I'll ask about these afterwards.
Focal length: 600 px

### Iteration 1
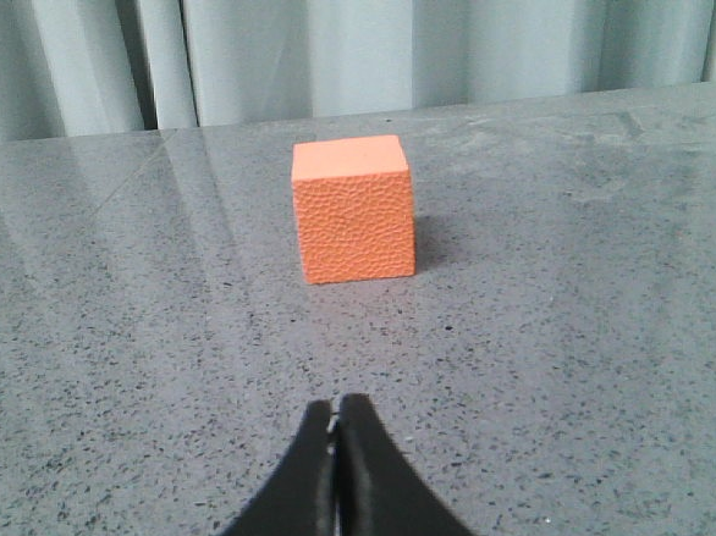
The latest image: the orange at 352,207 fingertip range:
19.5 centimeters

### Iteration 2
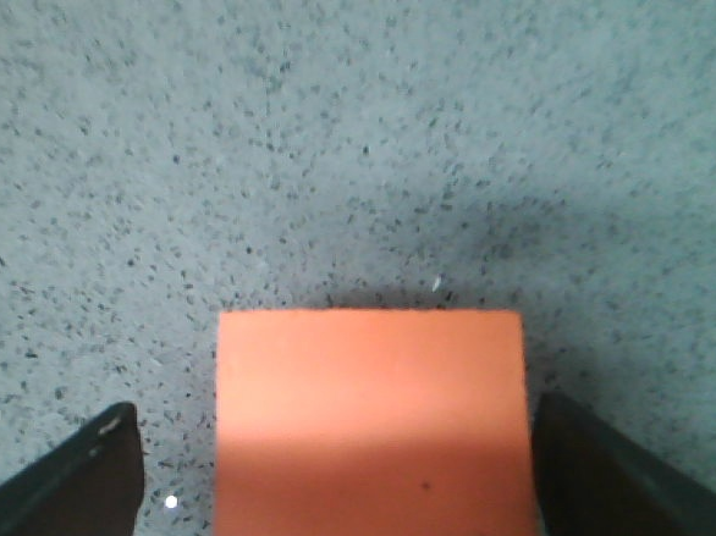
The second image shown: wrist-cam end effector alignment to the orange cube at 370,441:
0.4 centimeters to the right; 0.3 centimeters up
